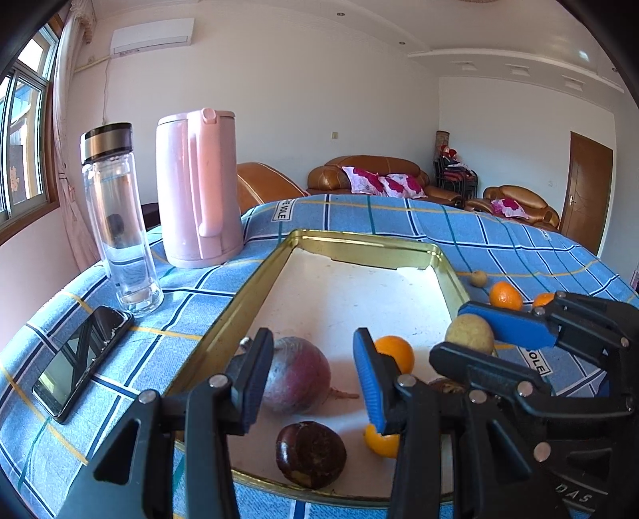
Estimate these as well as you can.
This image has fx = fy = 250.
> Determine whether the spot at pixel column 329, row 264 or the pink kettle seen at column 196, row 188 is closer to the camera.
the pink kettle seen at column 196, row 188
> Range to the large purplish-red fruit seen at column 298, row 373?
about 12.6 cm
> Between the spot at pixel column 504, row 193 and the spot at pixel column 153, row 368, what's closest to the camera?
the spot at pixel column 153, row 368
> Tell me the distance between the camera and the spot at pixel column 485, row 102.
about 260.5 cm
> What's the z-distance of the spot at pixel column 454, row 315 from the camera?
about 21.3 cm
> Can you tell how far the spot at pixel column 393, row 265 is from the camera?
about 31.4 cm
> If I'm looking through this camera, how far away is the spot at pixel column 422, row 347?
about 19.6 cm
